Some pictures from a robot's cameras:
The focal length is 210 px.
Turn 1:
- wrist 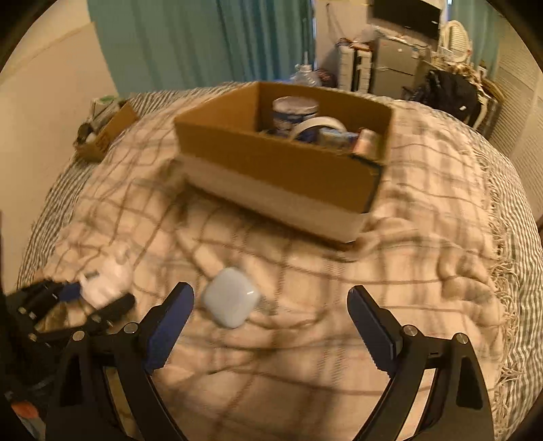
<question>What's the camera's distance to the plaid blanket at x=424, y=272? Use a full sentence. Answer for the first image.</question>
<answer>The depth at the plaid blanket at x=424, y=272 is 185 mm.</answer>
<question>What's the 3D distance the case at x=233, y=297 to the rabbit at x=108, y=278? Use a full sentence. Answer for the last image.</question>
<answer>Taking depth into account, the case at x=233, y=297 and the rabbit at x=108, y=278 are 114 mm apart.</answer>
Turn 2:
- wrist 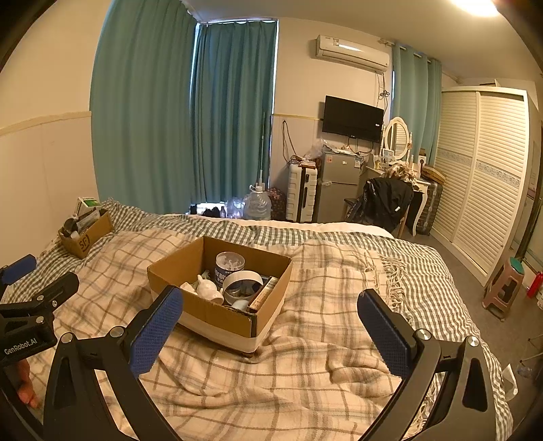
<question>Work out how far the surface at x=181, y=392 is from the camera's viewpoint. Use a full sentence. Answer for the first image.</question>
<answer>Relative to the camera, the surface at x=181, y=392 sits at a depth of 117 mm.</answer>
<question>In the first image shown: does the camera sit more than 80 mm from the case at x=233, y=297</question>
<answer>yes</answer>
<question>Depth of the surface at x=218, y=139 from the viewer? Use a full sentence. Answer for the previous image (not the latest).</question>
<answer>The distance between the lens and the surface at x=218, y=139 is 171 mm.</answer>
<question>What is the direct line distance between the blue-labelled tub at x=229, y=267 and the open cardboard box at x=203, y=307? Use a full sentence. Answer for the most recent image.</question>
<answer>The straight-line distance between the blue-labelled tub at x=229, y=267 and the open cardboard box at x=203, y=307 is 136 mm.</answer>
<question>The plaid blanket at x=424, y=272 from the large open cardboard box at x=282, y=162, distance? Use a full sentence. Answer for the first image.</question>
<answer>The estimated distance from the large open cardboard box at x=282, y=162 to the plaid blanket at x=424, y=272 is 194 mm.</answer>
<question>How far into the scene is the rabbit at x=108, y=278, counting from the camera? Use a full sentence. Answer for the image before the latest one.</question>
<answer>In camera coordinates, the rabbit at x=108, y=278 has a depth of 137 mm.</answer>
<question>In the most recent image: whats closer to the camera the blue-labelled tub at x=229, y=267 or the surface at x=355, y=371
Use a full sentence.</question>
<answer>Between the blue-labelled tub at x=229, y=267 and the surface at x=355, y=371, the one closer to the camera is the surface at x=355, y=371.</answer>
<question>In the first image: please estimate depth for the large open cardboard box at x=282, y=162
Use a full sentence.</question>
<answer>In camera coordinates, the large open cardboard box at x=282, y=162 has a depth of 156 mm.</answer>
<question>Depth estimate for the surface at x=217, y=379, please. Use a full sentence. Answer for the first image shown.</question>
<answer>Seen from the camera, the surface at x=217, y=379 lies at a depth of 125 mm.</answer>
